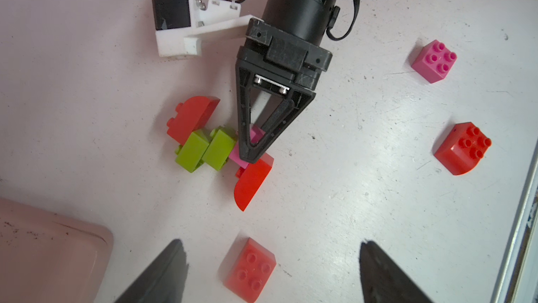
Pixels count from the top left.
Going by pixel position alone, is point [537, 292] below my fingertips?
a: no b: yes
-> b
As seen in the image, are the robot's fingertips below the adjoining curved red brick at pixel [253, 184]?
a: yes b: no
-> a
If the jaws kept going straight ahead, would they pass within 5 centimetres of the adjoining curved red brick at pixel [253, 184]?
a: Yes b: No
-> b
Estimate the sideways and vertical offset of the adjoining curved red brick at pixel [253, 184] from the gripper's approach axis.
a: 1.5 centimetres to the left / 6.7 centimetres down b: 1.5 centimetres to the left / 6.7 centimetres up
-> a
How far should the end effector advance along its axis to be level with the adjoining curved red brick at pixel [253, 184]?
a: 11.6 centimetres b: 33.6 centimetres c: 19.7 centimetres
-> a
